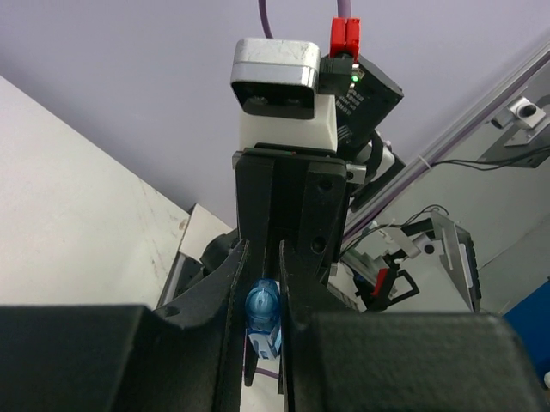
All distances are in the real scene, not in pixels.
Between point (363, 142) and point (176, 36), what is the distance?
1.690 feet

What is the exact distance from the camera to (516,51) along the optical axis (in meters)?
0.649

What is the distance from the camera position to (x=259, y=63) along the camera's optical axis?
159 millimetres

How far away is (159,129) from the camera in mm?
684

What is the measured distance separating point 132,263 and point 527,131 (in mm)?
778

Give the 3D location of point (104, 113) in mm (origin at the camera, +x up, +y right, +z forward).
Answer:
(189, -350, 661)

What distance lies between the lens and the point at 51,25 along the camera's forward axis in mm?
593

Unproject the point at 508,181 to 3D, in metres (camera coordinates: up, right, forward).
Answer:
(0.191, 1.611, 2.343)

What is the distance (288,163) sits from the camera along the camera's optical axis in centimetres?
19.2

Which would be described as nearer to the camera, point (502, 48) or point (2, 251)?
point (2, 251)

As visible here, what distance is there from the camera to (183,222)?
2.227 feet

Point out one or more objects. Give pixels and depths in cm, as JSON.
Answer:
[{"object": "blue clip", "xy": [263, 314], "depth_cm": 11.7}]

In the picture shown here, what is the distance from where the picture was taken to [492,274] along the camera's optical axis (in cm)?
249.1

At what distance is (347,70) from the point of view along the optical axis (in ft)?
0.535

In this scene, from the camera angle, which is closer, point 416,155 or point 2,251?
point 2,251

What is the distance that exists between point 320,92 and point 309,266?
0.095 metres

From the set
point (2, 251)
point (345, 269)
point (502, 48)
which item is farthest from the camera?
point (345, 269)

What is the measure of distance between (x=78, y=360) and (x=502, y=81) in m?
0.832
